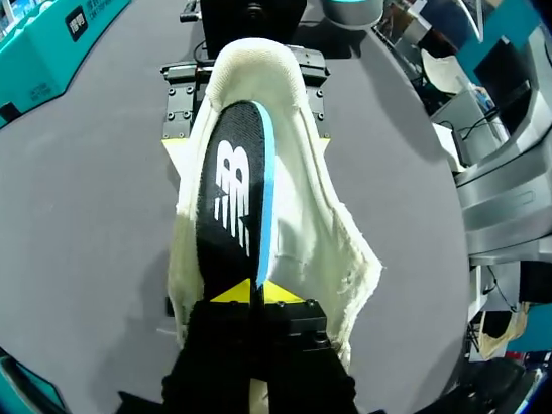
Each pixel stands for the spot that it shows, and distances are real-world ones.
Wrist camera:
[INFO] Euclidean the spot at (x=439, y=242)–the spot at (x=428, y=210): 0.049 metres
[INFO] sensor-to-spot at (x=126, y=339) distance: 0.126 metres
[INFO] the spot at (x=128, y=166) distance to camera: 0.165 metres
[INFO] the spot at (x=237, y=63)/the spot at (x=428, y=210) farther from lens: The spot at (x=428, y=210)
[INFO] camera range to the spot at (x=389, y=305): 0.188 metres
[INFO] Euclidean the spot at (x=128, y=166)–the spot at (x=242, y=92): 0.139 metres
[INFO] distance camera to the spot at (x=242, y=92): 0.102 metres
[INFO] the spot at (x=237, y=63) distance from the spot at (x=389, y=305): 0.245 metres
